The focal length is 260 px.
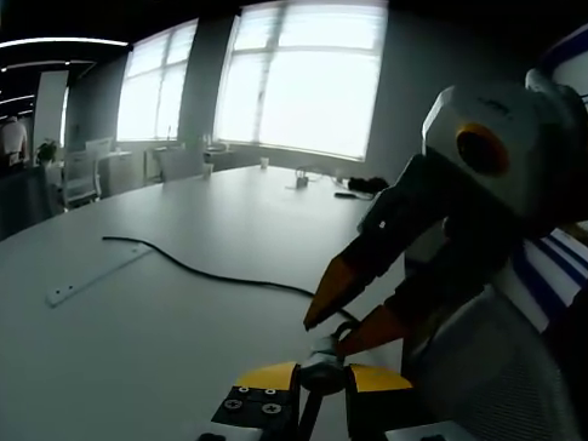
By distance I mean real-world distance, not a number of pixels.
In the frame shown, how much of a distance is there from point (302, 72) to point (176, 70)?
2086 mm

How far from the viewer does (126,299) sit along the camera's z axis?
1.221 ft

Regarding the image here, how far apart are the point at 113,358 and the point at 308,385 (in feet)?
1.05

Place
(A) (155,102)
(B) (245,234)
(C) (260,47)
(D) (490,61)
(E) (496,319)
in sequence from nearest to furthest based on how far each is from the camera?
(E) (496,319) → (B) (245,234) → (D) (490,61) → (C) (260,47) → (A) (155,102)

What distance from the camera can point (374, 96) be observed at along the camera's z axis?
219.3cm

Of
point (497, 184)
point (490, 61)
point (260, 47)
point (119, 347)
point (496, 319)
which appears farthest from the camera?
point (260, 47)

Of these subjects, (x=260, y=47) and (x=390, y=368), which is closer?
(x=390, y=368)

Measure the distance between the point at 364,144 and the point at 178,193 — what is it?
1.86 metres

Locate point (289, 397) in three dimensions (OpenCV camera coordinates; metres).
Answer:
(-0.003, 0.062, 0.075)

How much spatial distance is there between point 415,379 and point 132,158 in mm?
4078

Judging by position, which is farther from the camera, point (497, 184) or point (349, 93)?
point (349, 93)

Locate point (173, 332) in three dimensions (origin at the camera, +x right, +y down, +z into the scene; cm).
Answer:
(-18.3, 15.9, 32.6)

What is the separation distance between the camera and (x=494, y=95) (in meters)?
0.08

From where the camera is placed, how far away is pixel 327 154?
8.181ft

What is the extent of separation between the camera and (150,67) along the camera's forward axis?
3324 mm

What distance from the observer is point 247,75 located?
2712 millimetres

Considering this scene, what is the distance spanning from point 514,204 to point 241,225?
727 mm

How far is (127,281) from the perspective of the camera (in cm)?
42.2

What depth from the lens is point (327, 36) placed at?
7.239 feet

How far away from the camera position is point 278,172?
6.148 feet

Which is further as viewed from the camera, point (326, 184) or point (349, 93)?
point (349, 93)

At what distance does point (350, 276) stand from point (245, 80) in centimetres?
318.9

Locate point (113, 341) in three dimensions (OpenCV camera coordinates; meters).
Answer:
(-0.274, 0.164, 0.279)
